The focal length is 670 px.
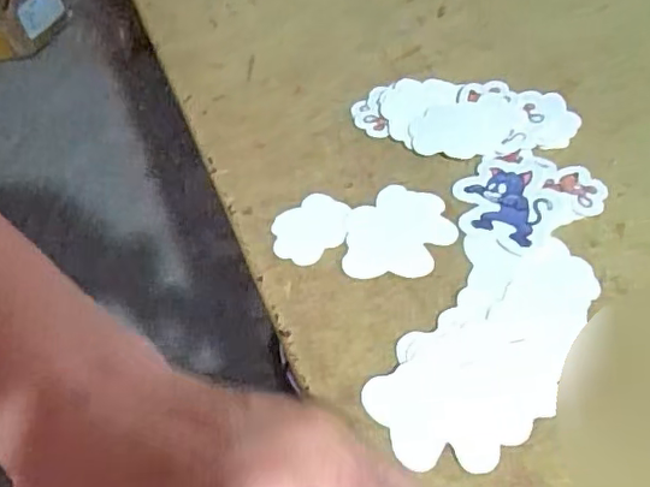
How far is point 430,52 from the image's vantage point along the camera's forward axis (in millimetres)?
433

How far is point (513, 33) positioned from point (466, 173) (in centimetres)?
13.9

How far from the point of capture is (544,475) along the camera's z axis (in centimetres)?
26.0

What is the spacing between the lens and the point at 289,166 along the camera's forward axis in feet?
1.235

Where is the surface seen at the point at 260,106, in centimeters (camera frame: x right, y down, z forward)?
(-3.9, -8.5, 41.4)

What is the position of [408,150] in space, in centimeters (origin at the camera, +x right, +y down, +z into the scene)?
(4.8, -5.3, 37.5)

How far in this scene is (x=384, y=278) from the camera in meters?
0.326

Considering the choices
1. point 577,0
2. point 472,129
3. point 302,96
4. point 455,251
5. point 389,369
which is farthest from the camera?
point 577,0

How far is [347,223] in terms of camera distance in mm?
346

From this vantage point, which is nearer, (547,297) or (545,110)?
(547,297)

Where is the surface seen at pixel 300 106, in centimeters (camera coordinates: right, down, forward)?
(-1.4, -8.4, 40.9)

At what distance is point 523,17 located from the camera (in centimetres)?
45.1

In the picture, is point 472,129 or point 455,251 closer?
point 455,251

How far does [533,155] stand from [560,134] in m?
0.024

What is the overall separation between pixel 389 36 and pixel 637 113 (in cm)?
16.6

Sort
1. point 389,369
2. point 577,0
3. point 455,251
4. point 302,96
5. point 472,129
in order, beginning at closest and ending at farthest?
point 389,369
point 455,251
point 472,129
point 302,96
point 577,0

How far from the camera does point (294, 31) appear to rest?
46.6 centimetres

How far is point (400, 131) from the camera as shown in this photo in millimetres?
381

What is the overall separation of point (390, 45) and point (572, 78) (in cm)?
11.9

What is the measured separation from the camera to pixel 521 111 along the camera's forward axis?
37.4 cm

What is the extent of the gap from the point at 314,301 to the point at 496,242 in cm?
9.5

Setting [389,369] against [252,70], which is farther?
[252,70]

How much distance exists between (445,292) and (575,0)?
0.274 meters
